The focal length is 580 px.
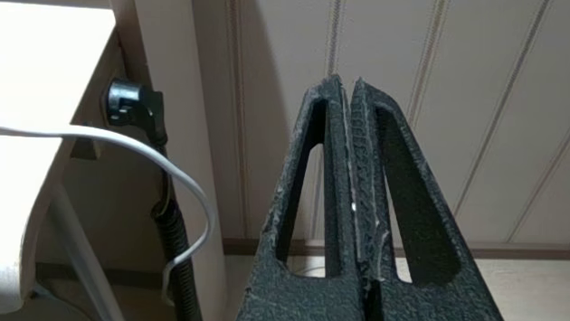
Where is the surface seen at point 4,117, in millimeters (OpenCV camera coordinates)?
(-185, -29, 389)

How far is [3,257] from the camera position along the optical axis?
0.331m

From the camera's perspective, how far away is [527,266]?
115.4 cm

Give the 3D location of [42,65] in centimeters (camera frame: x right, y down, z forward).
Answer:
(-17.3, -6.8, 41.7)

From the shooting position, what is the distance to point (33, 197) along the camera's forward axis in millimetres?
353

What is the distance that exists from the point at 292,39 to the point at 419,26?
0.144m

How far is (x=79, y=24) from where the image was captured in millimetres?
443

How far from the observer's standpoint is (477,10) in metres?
0.614

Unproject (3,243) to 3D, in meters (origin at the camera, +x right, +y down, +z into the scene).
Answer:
(-0.158, 0.046, 0.334)

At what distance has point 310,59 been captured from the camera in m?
0.700

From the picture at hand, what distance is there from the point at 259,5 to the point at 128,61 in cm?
20.5

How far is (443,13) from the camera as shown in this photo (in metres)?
0.619

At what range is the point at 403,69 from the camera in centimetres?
70.7

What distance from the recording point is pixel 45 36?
434 millimetres
